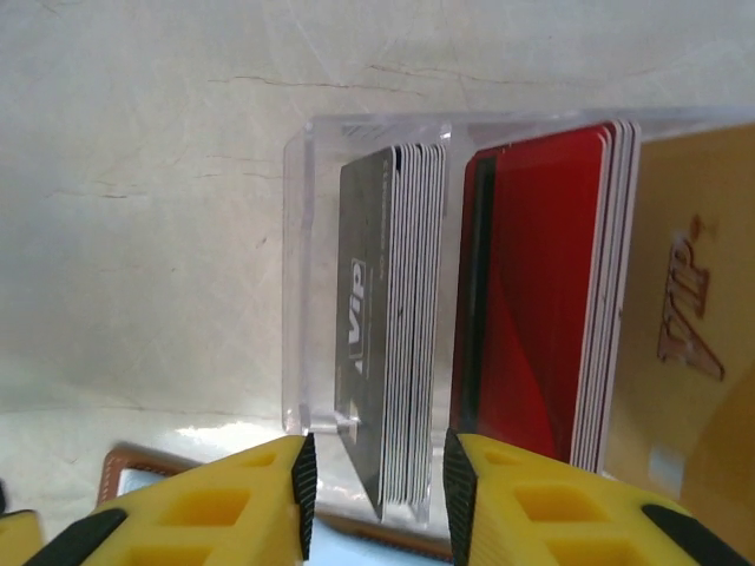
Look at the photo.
The fingertips would draw level with the credit cards near column 532, row 294 after a forward move of 1.1 inches.
To line the gripper up with the credit cards near column 532, row 294, it needs to move 1.4 inches right.
In the camera picture, the jaws need to travel toward the credit cards near column 532, row 294 by going up.
